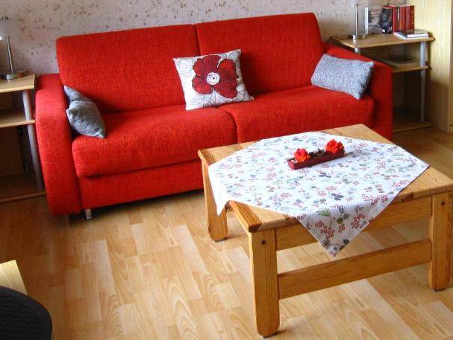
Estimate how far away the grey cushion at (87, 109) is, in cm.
314.1
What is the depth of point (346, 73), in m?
3.771
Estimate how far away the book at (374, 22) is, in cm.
442.2
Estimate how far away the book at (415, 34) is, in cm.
433.6
